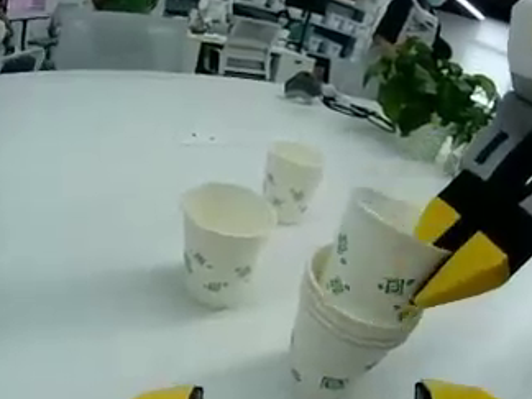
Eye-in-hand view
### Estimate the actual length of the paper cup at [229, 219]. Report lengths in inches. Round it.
4

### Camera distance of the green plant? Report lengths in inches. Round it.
30

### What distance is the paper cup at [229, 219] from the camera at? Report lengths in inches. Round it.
11

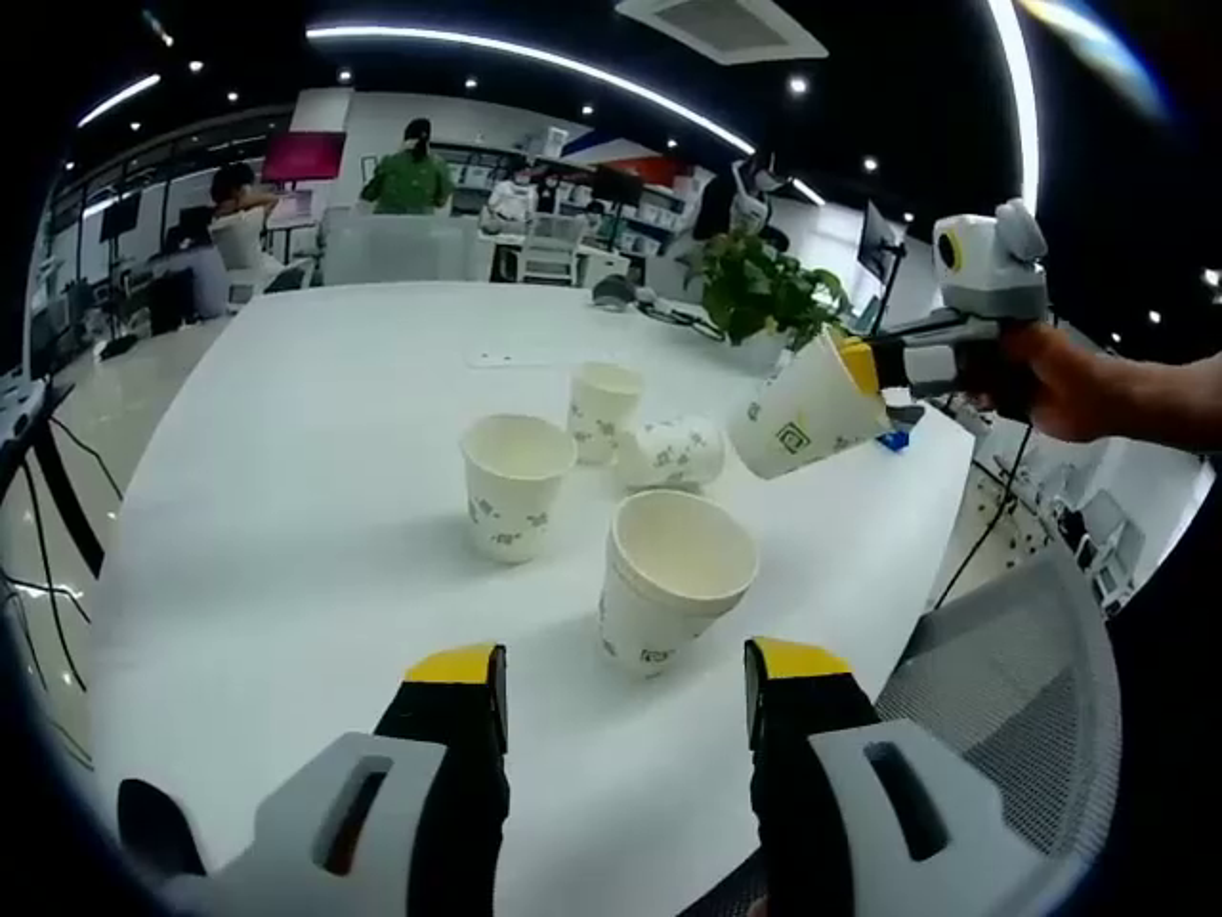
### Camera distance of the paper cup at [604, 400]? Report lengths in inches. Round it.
14

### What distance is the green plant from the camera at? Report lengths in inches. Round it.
29

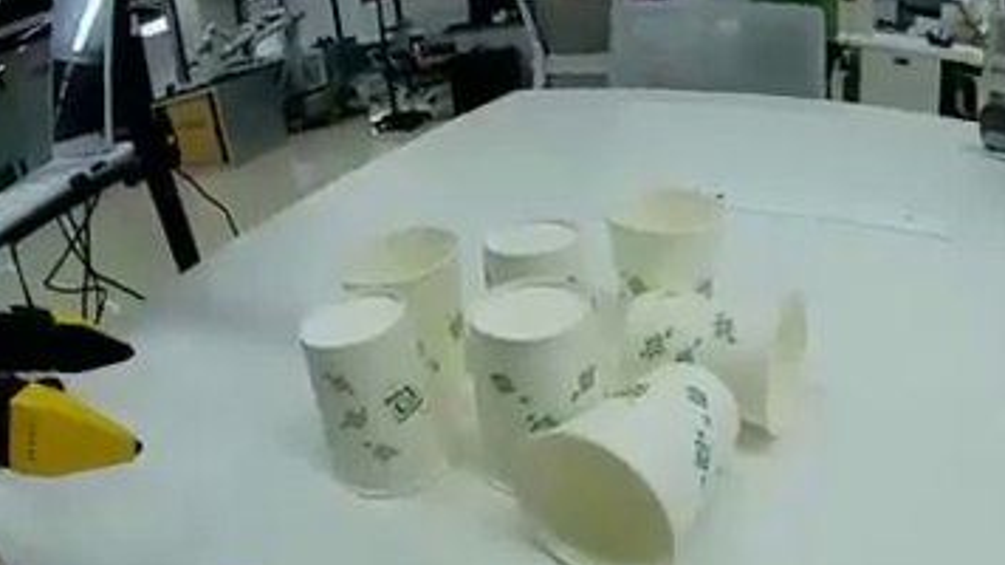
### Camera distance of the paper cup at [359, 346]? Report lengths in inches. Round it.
10

